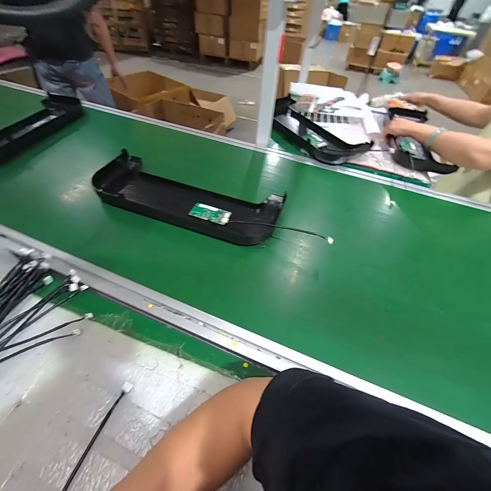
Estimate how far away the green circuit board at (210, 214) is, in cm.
57.4
